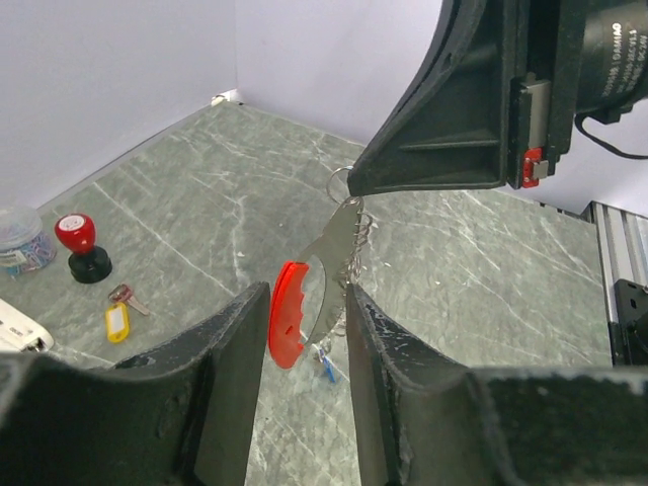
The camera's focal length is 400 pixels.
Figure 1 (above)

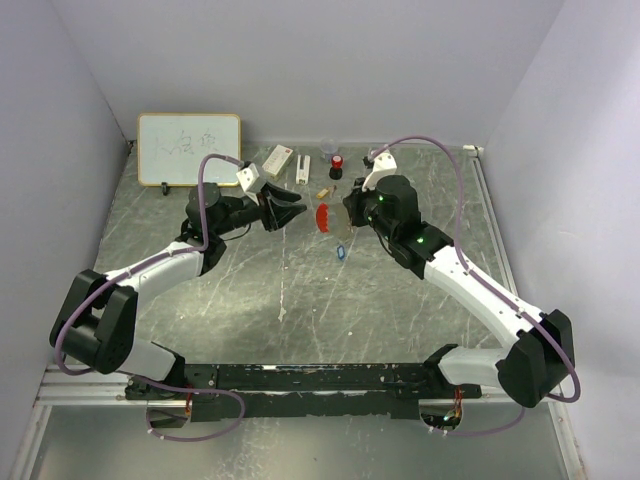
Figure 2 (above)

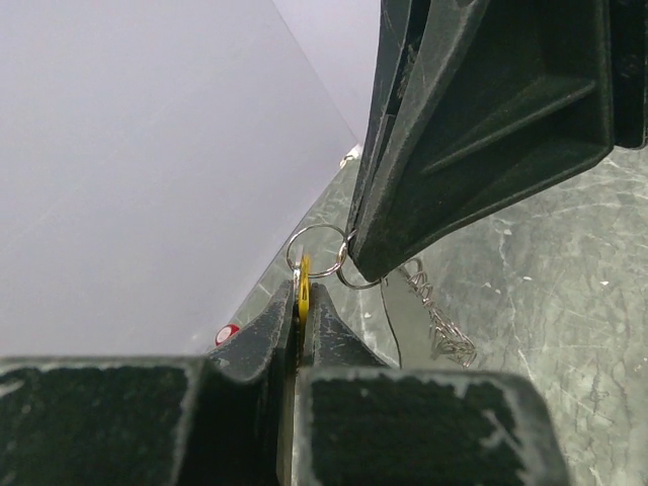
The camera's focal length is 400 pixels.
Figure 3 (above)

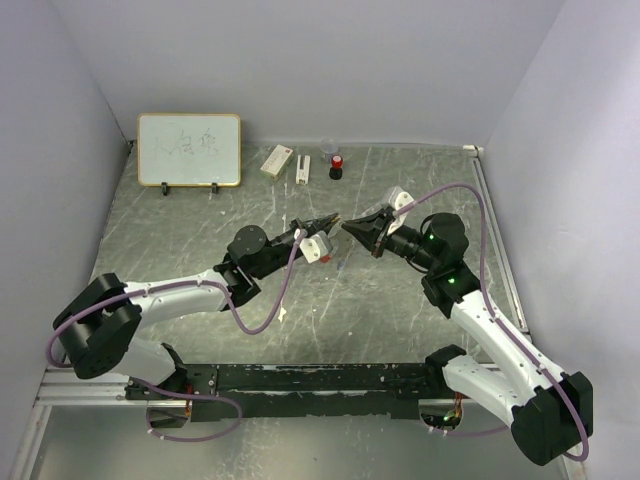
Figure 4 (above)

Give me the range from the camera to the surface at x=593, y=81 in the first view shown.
170 millimetres

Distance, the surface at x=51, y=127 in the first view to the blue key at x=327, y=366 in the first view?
456 millimetres

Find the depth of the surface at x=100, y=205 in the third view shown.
535 millimetres

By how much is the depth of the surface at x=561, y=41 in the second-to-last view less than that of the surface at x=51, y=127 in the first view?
402 millimetres

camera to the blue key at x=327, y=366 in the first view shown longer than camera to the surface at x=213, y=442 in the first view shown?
yep

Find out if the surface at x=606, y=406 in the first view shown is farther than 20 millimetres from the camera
yep

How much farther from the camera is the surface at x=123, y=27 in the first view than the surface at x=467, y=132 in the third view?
428 millimetres

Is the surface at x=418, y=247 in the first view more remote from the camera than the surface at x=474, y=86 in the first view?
yep

